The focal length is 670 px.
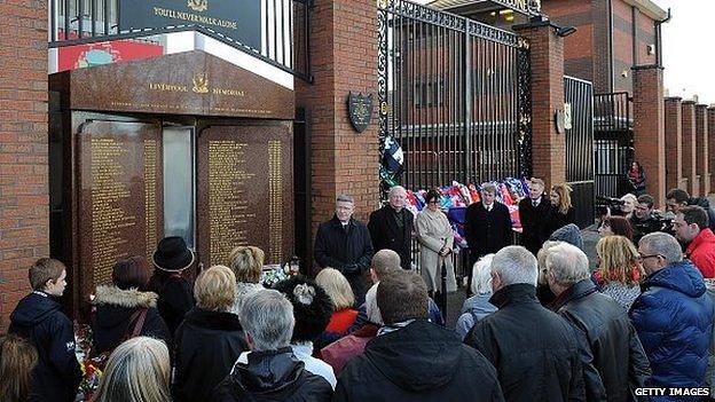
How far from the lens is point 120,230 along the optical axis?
566 centimetres

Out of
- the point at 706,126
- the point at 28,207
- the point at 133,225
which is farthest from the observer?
the point at 706,126

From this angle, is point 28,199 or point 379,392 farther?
point 28,199

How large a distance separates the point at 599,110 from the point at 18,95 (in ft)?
60.8

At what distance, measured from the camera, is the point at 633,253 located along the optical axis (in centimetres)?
428

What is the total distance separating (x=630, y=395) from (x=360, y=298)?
3323 mm

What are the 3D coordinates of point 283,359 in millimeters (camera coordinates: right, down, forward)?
(-272, 582, 2473)

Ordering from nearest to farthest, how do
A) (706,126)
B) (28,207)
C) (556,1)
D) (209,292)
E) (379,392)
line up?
(379,392)
(209,292)
(28,207)
(706,126)
(556,1)

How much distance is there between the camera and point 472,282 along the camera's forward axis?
3951 millimetres

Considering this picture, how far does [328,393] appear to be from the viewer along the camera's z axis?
246 cm

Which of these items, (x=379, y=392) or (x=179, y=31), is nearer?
(x=379, y=392)

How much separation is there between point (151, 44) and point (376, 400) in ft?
18.0

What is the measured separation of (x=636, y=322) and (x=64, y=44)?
4.67 metres

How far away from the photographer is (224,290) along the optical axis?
3.46 metres

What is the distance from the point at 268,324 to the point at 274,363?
0.17m

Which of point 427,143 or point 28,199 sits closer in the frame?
point 28,199

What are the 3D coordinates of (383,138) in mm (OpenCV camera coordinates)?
(335, -818, 8727)

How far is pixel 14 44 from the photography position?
4.84m

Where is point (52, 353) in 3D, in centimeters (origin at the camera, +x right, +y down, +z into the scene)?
(-167, 83, 367)

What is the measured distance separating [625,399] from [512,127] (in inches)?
361

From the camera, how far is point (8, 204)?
15.7 feet

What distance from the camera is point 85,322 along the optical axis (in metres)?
5.42

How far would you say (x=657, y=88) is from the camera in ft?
63.6
